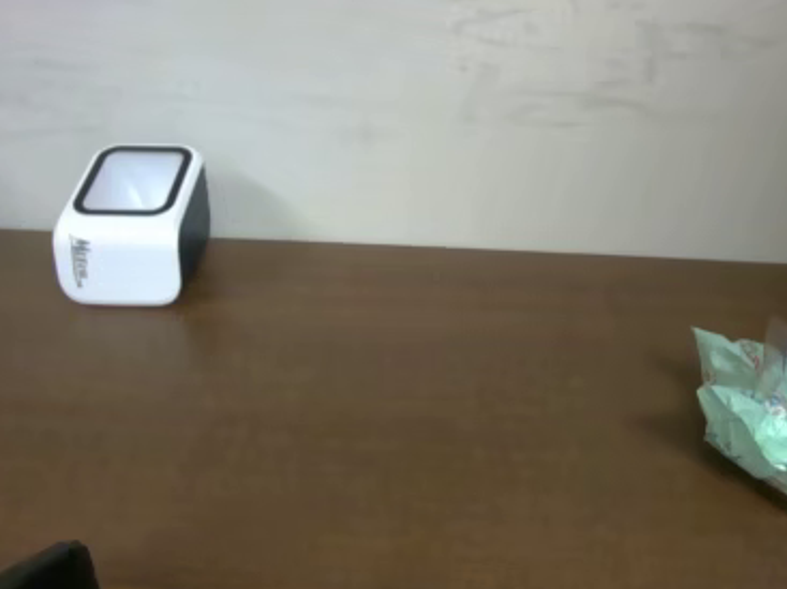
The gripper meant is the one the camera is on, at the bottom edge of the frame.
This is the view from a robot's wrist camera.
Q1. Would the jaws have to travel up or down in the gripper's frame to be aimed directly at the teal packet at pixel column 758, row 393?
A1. down

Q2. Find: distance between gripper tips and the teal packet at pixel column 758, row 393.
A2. about 31.6 cm

